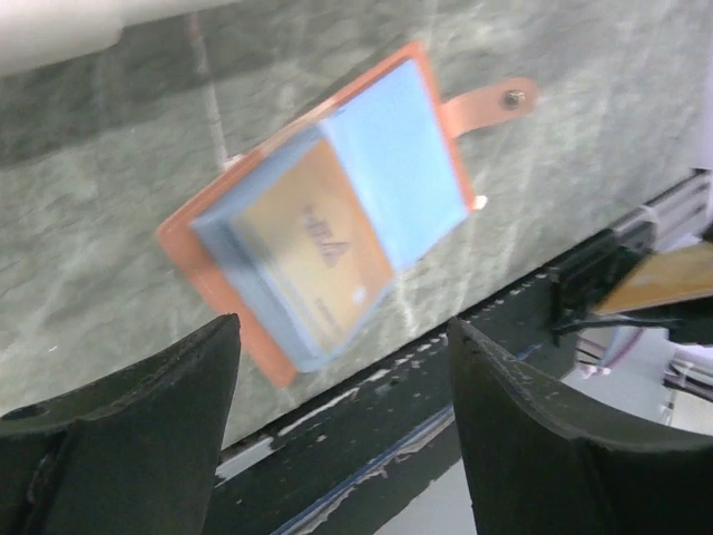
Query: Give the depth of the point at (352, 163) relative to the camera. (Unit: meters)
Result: Its depth is about 0.228 m.
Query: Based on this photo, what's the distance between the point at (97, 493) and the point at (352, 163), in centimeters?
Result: roughly 18.2 cm
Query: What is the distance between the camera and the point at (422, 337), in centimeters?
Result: 31.5 cm from the camera.
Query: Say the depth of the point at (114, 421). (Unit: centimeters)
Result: Around 7.4 cm.
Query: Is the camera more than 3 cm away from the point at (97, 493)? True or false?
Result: true
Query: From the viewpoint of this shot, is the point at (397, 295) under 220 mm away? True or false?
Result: false
